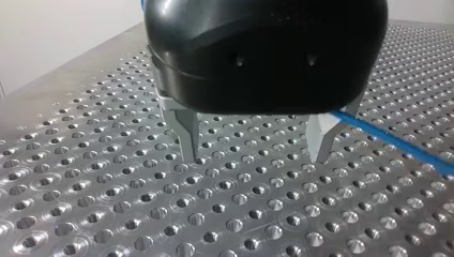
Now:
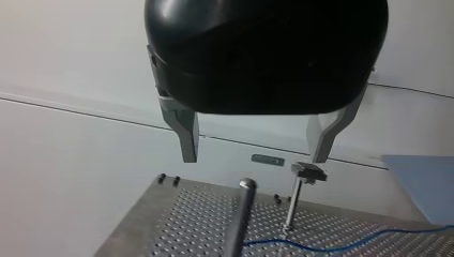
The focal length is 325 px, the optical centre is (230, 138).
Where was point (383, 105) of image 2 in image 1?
out of view
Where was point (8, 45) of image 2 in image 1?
out of view
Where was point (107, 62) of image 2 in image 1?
out of view
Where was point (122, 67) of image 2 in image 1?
out of view
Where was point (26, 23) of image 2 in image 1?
out of view
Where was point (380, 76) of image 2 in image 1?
out of view
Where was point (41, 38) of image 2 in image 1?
out of view
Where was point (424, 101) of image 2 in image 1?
out of view
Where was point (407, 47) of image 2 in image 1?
out of view
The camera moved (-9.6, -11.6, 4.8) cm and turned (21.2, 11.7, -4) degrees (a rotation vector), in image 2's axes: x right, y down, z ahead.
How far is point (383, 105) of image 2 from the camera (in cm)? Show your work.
Same point in image 1: out of view, so can't triangulate
Depth by eye ≈ 136.4 cm
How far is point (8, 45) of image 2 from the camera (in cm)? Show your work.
Same point in image 1: out of view, so can't triangulate
Depth by eye ≈ 133.4 cm
